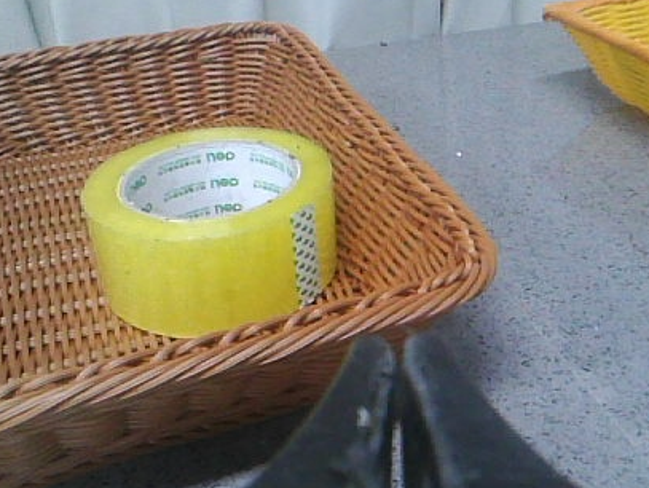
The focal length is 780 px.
Which lies at the greater depth: point [98, 464] or point [90, 185]? That would be point [90, 185].
Hey, which is nearer the camera, point [184, 216] or point [163, 466]? Point [163, 466], it seems.
Estimate depth: point [297, 195]. Point [297, 195] sits about 33.7cm away.
Give me the range from the camera to point [346, 476]. Depth: 7.4cm.
